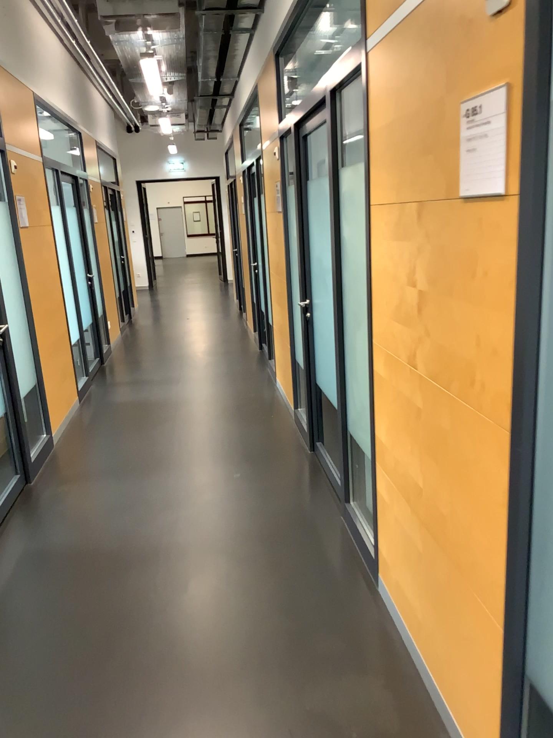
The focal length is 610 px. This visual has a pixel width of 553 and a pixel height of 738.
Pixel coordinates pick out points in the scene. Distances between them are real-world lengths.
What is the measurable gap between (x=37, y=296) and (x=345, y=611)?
3099 millimetres

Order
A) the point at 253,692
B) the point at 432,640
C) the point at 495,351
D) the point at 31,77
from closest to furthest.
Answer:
the point at 495,351
the point at 432,640
the point at 253,692
the point at 31,77

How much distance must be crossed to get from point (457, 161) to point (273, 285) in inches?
131

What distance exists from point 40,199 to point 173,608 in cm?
312

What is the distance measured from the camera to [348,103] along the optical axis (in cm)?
292

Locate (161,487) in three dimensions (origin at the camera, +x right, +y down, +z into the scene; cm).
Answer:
(-68, 75, 365)

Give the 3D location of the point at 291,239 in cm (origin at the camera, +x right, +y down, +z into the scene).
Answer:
(11, -87, 436)

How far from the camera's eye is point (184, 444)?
432 cm

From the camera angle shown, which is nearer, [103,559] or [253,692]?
[253,692]

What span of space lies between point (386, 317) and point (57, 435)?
129 inches

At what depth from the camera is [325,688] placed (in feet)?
6.77

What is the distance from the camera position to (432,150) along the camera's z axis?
5.20ft

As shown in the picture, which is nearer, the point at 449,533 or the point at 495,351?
the point at 495,351

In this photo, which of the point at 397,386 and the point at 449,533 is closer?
the point at 449,533

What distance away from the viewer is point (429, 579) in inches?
75.4

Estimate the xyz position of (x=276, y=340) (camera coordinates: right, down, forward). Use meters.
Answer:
(0.01, -0.17, 4.96)

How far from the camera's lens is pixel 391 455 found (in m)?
2.18

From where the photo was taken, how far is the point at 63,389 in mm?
4887

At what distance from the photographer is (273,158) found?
170 inches

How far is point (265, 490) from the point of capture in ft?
11.6

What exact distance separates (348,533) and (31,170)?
128 inches

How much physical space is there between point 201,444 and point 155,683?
7.34 feet

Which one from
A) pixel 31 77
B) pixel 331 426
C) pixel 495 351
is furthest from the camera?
pixel 31 77
